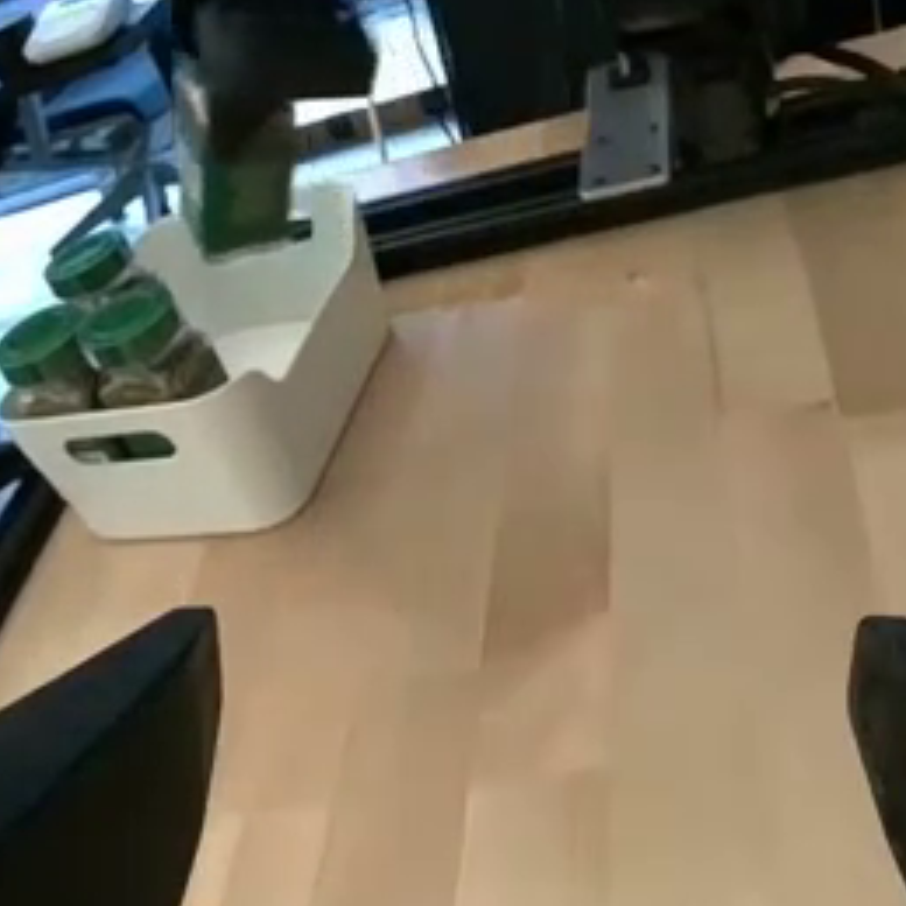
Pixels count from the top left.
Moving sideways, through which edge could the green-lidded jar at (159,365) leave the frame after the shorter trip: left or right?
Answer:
Left
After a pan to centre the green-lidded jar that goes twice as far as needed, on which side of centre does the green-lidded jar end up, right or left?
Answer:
Right
